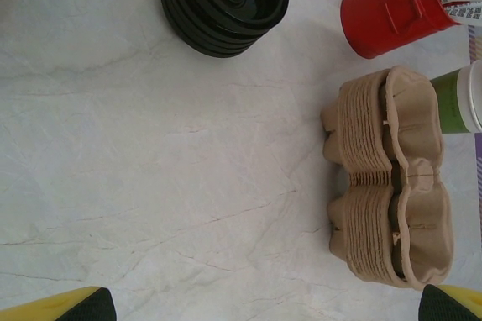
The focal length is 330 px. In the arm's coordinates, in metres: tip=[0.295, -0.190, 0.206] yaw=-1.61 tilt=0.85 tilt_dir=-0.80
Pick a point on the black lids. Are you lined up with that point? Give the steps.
Black lids: pixel (225, 8)
Going straight down, the gripper lands at: (106, 252)
Offset right in the image ≈ 0.053 m
Offset up in the image ≈ 0.172 m
Image right, in the arm's axes = (cos(yaw), sin(yaw)) = (cos(-1.61), sin(-1.61)) = (-0.039, -0.999)
Image up, in the arm's axes = (-sin(yaw), cos(yaw)) = (0.999, -0.039)
Move = offset right × image right + offset up × image up = 0.053 × (-0.039, -0.999) + 0.172 × (0.999, -0.039) = (0.170, -0.060) m
New position = tip + move = (0.295, -0.190) + (0.170, -0.060) = (0.465, -0.250) m
Length of the move = √(0.170² + (-0.060)²) = 0.180 m
Lined up (within 0.02 m)? 0.180 ≥ 0.02, so no
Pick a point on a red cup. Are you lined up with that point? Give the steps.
Red cup: pixel (395, 13)
Going straight down, the gripper lands at: (106, 252)
Offset right in the image ≈ 0.264 m
Offset up in the image ≈ 0.249 m
Image right, in the arm's axes = (cos(yaw), sin(yaw)) = (cos(-1.61), sin(-1.61)) = (-0.039, -0.999)
Image up, in the arm's axes = (-sin(yaw), cos(yaw)) = (0.999, -0.039)
Move = offset right × image right + offset up × image up = 0.264 × (-0.039, -0.999) + 0.249 × (0.999, -0.039) = (0.238, -0.273) m
New position = tip + move = (0.295, -0.190) + (0.238, -0.273) = (0.533, -0.463) m
Length of the move = √(0.238² + (-0.273)²) = 0.362 m
Lined up (within 0.02 m)? 0.362 ≥ 0.02, so no
